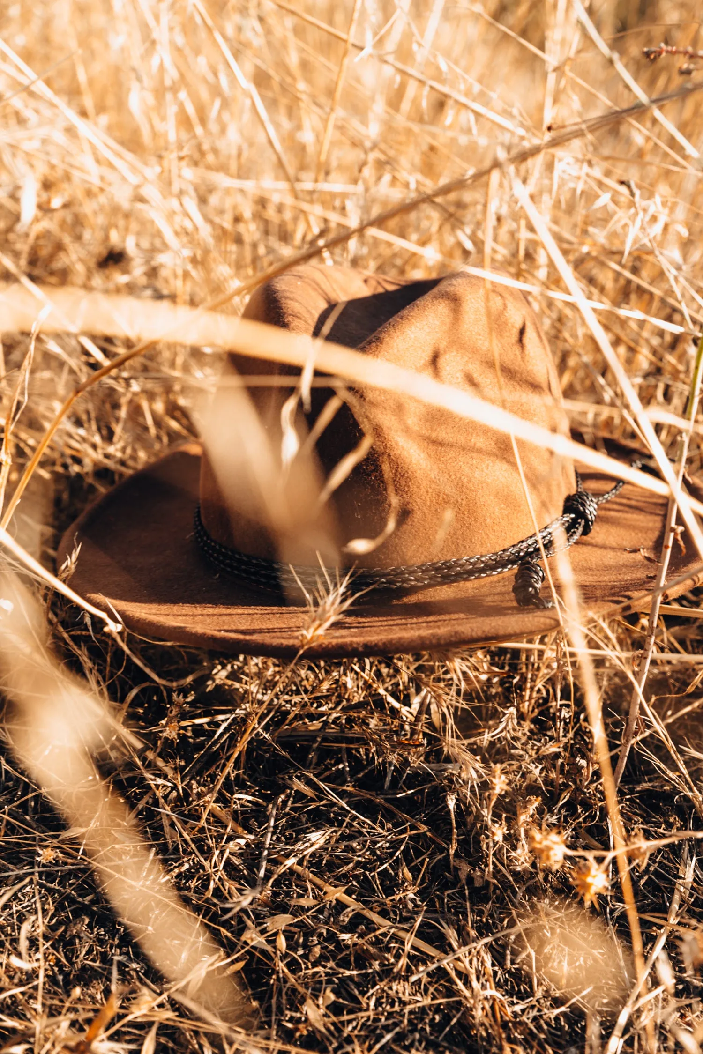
**Question:** Check whether the width of the hat crown at (x=390, y=433) is under 0.13 metres.
**Answer:** no

**Question:** Could you work out the distance between the black braided cord at (x=422, y=574) and the hat crown at (x=390, y=433)? (in m)
**Answer:** roughly 0.068 metres

**Question:** Tell me the distance between the camera and the black braided cord. (in m)
**Answer:** roughly 0.483 metres

